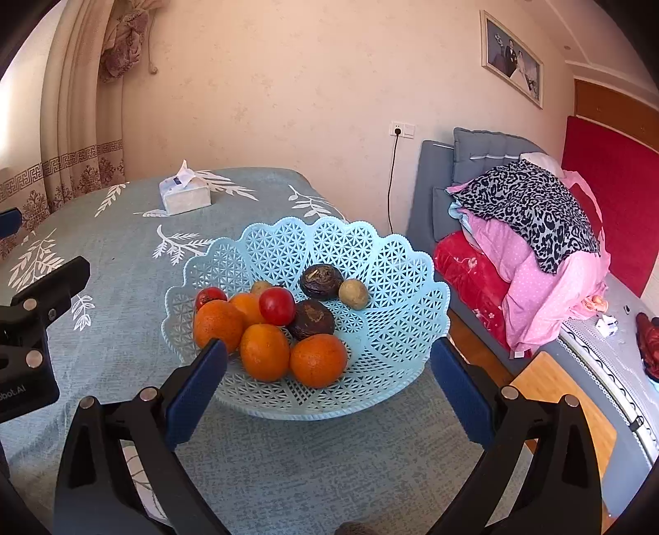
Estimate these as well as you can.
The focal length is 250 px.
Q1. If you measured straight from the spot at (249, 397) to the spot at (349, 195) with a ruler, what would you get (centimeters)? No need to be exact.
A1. approximately 142 cm

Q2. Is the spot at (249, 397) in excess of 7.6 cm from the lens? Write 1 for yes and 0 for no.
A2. 1

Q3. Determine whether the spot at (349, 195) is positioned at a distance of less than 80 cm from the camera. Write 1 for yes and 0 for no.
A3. 0

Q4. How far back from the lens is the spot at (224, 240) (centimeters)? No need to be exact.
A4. approximately 24 cm

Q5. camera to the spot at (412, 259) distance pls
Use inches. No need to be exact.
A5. approximately 9 in

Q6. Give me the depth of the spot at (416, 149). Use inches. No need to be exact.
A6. approximately 55 in

